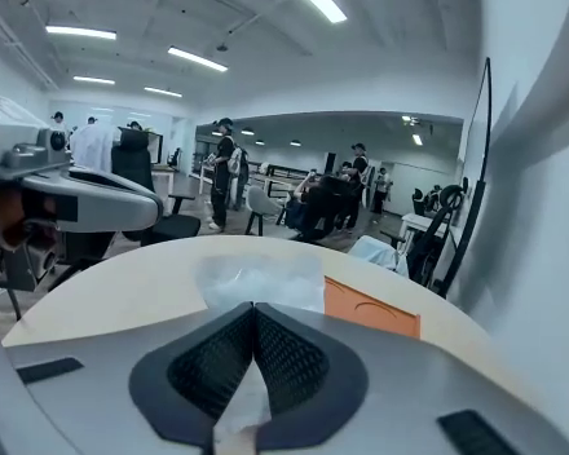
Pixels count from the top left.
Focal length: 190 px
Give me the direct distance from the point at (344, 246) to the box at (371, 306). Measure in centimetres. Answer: 294.4 centimetres
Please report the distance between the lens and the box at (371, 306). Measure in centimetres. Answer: 34.3 centimetres
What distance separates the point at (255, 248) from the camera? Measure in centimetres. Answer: 69.2 centimetres
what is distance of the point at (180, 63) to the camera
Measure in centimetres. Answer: 361.7 centimetres
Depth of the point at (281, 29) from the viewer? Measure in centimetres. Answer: 224.4 centimetres
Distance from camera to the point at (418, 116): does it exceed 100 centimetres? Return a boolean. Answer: True
